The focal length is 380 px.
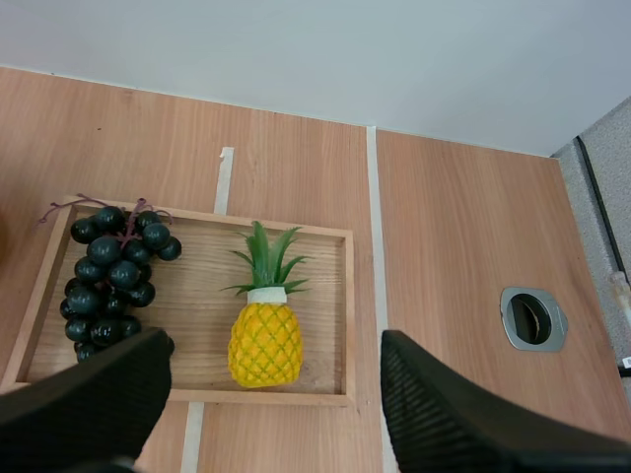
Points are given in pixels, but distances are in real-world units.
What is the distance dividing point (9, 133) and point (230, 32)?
23.3 cm

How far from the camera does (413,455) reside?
3.33 inches

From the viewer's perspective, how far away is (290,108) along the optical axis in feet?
1.445

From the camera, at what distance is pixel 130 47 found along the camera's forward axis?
36.7cm

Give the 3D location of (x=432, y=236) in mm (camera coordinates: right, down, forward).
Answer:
(127, -5, 425)

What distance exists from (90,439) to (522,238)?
0.477 m

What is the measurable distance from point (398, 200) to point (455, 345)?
0.544 feet

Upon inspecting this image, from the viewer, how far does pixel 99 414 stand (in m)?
0.080

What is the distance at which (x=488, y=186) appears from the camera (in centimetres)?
47.2

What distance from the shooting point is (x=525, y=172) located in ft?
1.625

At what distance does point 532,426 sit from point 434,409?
0.060 feet

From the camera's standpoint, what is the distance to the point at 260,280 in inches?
12.08

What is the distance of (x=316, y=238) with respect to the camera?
37.7 cm

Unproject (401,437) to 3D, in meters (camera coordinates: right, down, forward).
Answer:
(0.020, 0.048, 0.092)

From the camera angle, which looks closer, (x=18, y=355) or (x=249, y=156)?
(x=18, y=355)

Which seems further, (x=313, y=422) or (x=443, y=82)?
(x=443, y=82)

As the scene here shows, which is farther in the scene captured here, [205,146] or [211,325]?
[205,146]
